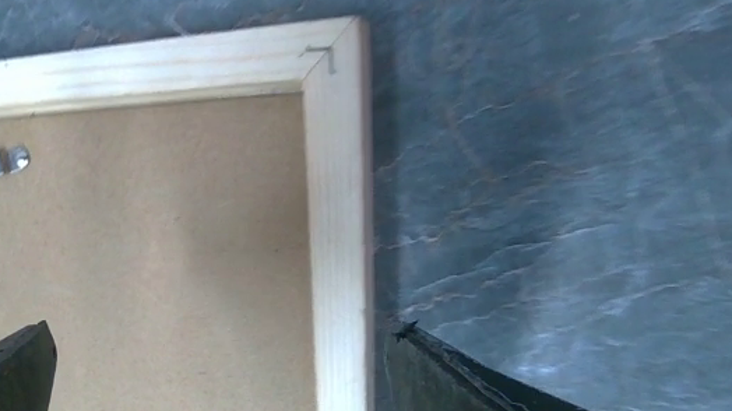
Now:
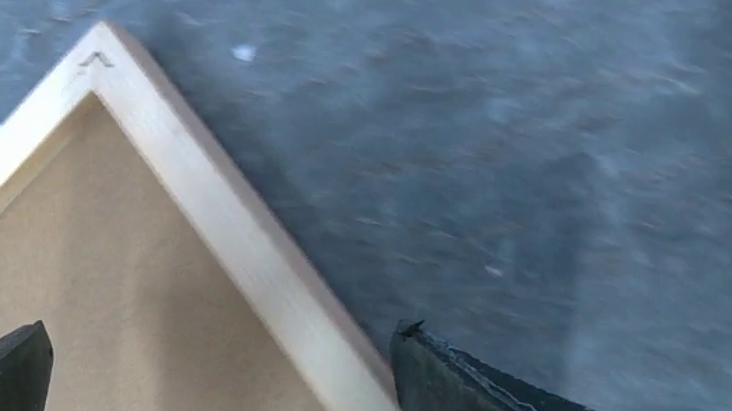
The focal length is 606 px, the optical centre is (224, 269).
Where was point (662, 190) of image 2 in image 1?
out of view
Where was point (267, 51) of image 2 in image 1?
out of view
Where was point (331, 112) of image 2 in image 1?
out of view
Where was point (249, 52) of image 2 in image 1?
out of view
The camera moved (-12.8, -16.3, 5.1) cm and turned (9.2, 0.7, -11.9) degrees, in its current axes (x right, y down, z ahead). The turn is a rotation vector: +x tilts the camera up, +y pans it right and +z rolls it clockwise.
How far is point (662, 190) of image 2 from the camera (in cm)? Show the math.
Same point in image 1: out of view, so can't triangulate
Depth by eye ≈ 14.8 cm
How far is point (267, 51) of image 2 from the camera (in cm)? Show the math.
Same point in image 1: out of view, so can't triangulate
Depth by eye ≈ 18.3 cm
